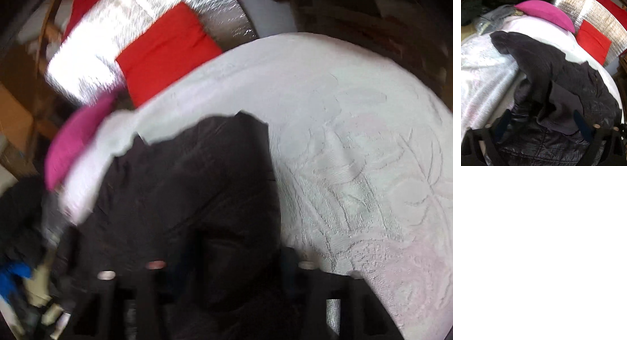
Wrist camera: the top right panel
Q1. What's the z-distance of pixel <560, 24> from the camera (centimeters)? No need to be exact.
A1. about 36cm

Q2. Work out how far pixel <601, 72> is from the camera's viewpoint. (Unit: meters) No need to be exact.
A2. about 0.46m

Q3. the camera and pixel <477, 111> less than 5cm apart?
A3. no

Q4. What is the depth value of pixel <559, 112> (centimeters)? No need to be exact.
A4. about 12cm

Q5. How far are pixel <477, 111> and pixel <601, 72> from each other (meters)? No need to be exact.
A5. about 0.67m

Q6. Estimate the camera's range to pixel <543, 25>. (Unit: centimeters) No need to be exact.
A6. about 39cm

